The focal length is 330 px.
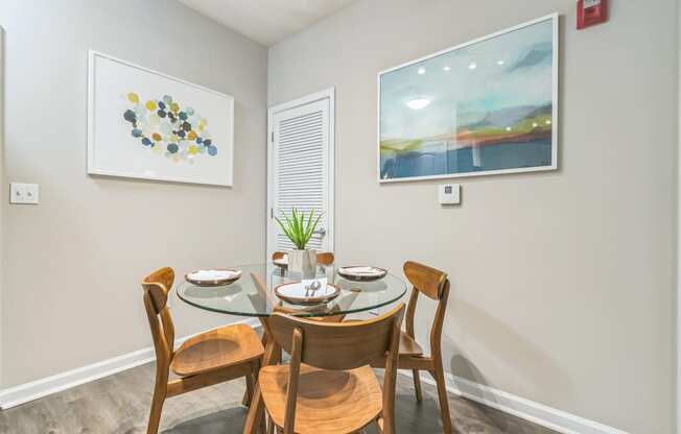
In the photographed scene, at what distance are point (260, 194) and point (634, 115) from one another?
2799 mm

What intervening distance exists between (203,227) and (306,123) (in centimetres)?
128

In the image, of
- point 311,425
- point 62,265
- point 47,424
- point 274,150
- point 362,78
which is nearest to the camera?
point 311,425

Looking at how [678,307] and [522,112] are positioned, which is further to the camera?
[522,112]

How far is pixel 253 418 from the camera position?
4.60ft

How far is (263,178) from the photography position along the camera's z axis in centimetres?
332

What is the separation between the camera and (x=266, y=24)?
2922 mm

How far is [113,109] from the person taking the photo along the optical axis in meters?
2.27

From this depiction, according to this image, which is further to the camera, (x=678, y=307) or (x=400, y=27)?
(x=400, y=27)

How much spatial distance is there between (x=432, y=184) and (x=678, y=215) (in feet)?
3.79

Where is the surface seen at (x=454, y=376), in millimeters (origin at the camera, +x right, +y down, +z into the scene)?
(725, 1009, 2096)

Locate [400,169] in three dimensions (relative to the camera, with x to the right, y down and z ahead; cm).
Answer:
(42, -33, 232)

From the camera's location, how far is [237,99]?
3.07m

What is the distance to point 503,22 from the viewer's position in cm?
189

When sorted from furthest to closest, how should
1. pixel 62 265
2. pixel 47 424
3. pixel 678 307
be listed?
pixel 62 265 → pixel 47 424 → pixel 678 307

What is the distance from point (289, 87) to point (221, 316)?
2.23m

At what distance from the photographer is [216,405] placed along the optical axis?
193cm

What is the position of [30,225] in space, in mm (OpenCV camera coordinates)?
(-1839, 53, 1964)

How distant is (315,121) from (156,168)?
1.33m

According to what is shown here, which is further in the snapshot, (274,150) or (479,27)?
(274,150)

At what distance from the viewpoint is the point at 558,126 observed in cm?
171

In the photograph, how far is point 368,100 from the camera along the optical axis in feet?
8.28

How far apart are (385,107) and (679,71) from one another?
150cm
